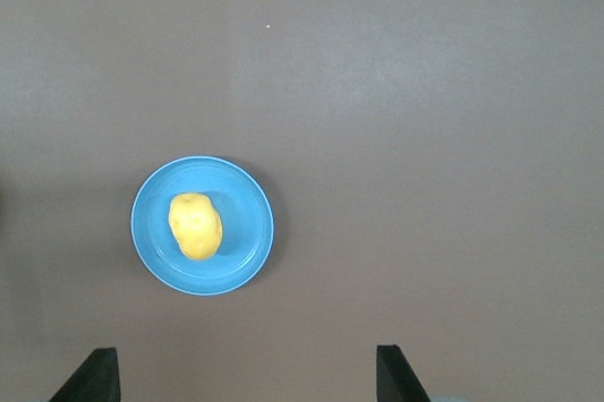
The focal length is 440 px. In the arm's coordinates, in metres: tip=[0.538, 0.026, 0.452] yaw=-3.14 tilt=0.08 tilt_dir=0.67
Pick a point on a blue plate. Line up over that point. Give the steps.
Blue plate: pixel (237, 197)
Where the gripper would land: (286, 183)
Offset right in the picture ≈ -0.067 m
Offset up in the picture ≈ -0.018 m
Picture right, in the arm's axes = (cos(yaw), sin(yaw)) = (cos(-3.14), sin(-3.14)) = (-1.000, -0.002)
Picture up, in the arm's axes = (-sin(yaw), cos(yaw)) = (0.002, -1.000)
Move = offset right × picture right + offset up × picture up = -0.067 × (-1.000, -0.002) + (-0.018) × (0.002, -1.000) = (0.067, 0.018) m
Goal = tip + move = (0.538, 0.026) + (0.067, 0.018) = (0.605, 0.044) m
Distance to move = √(0.067² + 0.018²) = 0.069 m
Lined up before the move (within 0.02 m)? 0.069 ≥ 0.02, so no
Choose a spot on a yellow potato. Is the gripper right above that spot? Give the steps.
Yellow potato: pixel (195, 221)
Where the gripper would land: (286, 183)
Offset right in the picture ≈ -0.115 m
Offset up in the picture ≈ -0.040 m
Picture right, in the arm's axes = (cos(yaw), sin(yaw)) = (cos(-3.14), sin(-3.14)) = (-1.000, -0.002)
Picture up, in the arm's axes = (-sin(yaw), cos(yaw)) = (0.002, -1.000)
Move = offset right × picture right + offset up × picture up = -0.115 × (-1.000, -0.002) + (-0.040) × (0.002, -1.000) = (0.115, 0.040) m
Goal = tip + move = (0.538, 0.026) + (0.115, 0.040) = (0.653, 0.066) m
Distance to move = √(0.115² + 0.040²) = 0.122 m
Lined up (within 0.02 m)? 0.122 ≥ 0.02, so no
